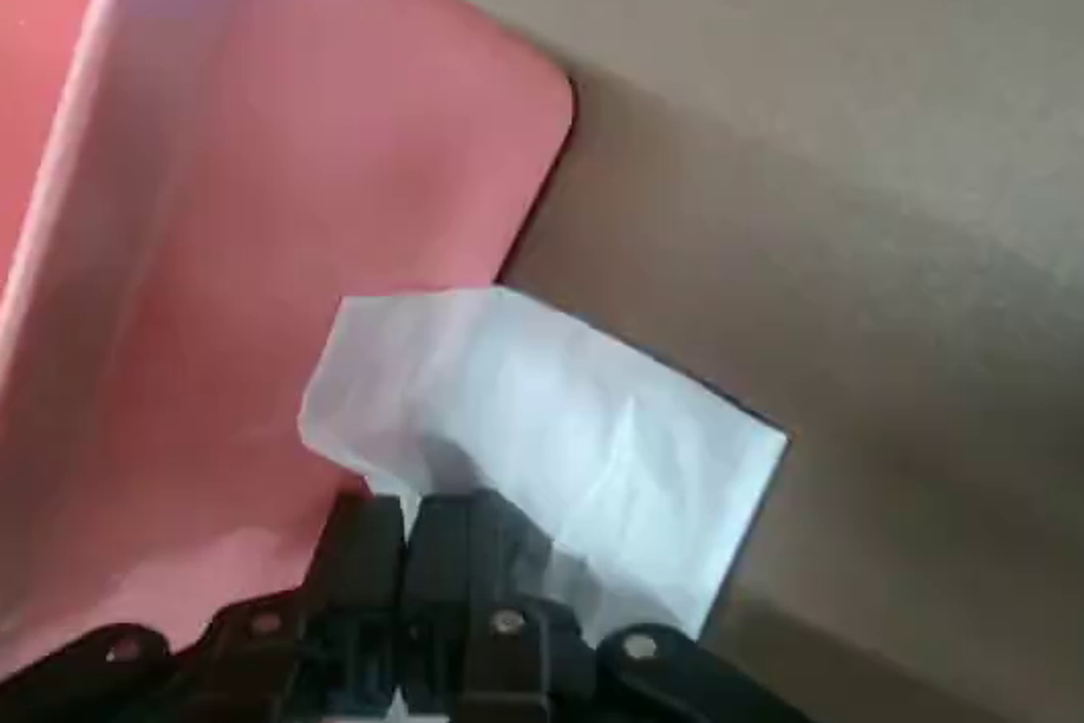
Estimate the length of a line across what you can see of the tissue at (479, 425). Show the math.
Real size ≈ 8.3 cm
Edges: (326, 343), (731, 559)
Size in the image = √((731 − 326)² + (559 − 343)²) = 459 px
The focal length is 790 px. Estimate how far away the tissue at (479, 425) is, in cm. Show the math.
Distance = focal length × real size / size in the image = 790 × 8.3 / 459 = 14.3 cm
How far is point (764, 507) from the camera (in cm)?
13.8
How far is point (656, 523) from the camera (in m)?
0.148
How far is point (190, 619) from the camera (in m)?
0.156
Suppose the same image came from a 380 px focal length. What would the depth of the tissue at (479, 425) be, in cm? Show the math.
Distance = focal length × real size / size in the image = 380 × 8.3 / 459 = 6.9 cm
